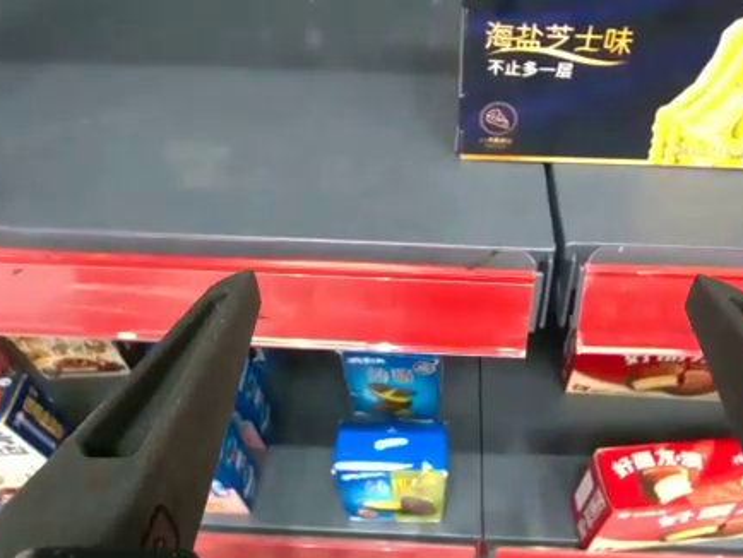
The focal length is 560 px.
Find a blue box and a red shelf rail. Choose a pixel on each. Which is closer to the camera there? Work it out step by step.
Blue box: pixel (389, 454), depth: about 47.1 cm
Red shelf rail: pixel (339, 305), depth: about 23.8 cm
Depths: 23.8 < 47.1
Answer: red shelf rail
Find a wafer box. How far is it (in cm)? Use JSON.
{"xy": [647, 83], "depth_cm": 23.8}
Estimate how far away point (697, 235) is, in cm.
23.7
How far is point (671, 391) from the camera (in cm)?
63.0
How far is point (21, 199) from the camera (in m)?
0.25
